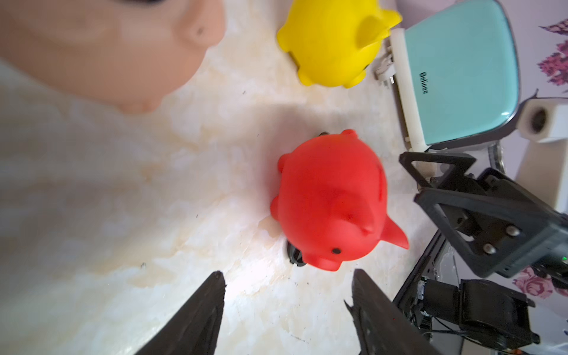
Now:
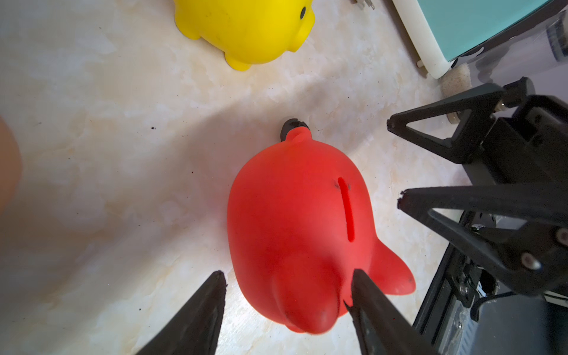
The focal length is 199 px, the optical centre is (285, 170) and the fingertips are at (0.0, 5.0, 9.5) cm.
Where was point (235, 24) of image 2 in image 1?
[325, 54]
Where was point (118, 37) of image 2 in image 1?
[243, 26]
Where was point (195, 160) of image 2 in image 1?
[262, 128]
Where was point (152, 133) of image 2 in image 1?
[243, 95]
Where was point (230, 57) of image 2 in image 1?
[302, 72]
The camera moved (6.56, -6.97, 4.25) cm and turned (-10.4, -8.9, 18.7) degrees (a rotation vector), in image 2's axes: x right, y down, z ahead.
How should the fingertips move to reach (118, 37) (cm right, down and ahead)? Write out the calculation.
Match in image 1: (243, 26)
Lens distortion: small
With the camera's turn undone = (243, 26) rotated by (10.4, 8.9, -18.7) degrees = (215, -9)
Parallax in x = 215 - 118 = 97 px
Pixels from centre = 215 - 285 = -70 px
Depth = (focal length * move right - pixels from centre * move ahead) / parallax = (199 * 6.56 - (-70) * 4.25) / 97 = (1305.44 - (-297.5)) / 97 = 1602.94 / 97 = 16.5 cm
Right of the camera: about -14.0 cm
Down from the camera: about -10.3 cm
Offset = (right, down, depth) - fingertips = (-14.0, -10.3, 16.5) - (0.0, 5.0, 9.5) = (-14.0, -15.3, 7.0) cm
Would closing now pinch that exact spot? no
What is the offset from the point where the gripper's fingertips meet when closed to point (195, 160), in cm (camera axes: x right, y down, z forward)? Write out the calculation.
Match in image 1: (262, 128)
Lens distortion: small
With the camera's turn undone = (262, 128) rotated by (10.4, 8.9, -18.7) degrees = (273, 95)
Parallax in x = 273 - 195 = 78 px
Pixels from centre = 273 - 285 = -12 px
Depth = (focal length * move right - pixels from centre * move ahead) / parallax = (199 * 6.56 - (-12) * 4.25) / 78 = (1305.44 - (-51)) / 78 = 1356.44 / 78 = 17.4 cm
Right of the camera = (x - centre x) * depth / focal length = (195 - 285) * 17.4 / 199 = -7.9 cm
Down from the camera = (y - centre y) * depth / focal length = (160 - 170) * 17.4 / 199 = -0.9 cm
Offset = (right, down, depth) - fingertips = (-7.9, -0.9, 17.4) - (0.0, 5.0, 9.5) = (-7.9, -5.9, 7.9) cm
Would closing now pinch that exact spot? no
